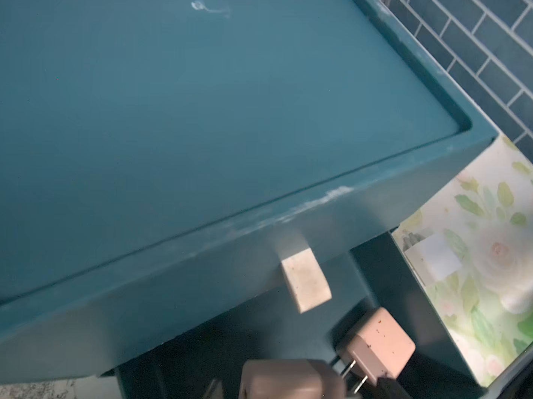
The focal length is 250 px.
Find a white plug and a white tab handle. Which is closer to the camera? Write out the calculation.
White plug: pixel (440, 255), depth ≈ 32.0 cm
White tab handle: pixel (306, 279), depth ≈ 10.7 cm
Comparison: 10.7 < 32.0
Closer to the camera: white tab handle
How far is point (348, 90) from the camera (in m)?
0.103
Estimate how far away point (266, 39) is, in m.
0.107
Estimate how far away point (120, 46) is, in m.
0.091
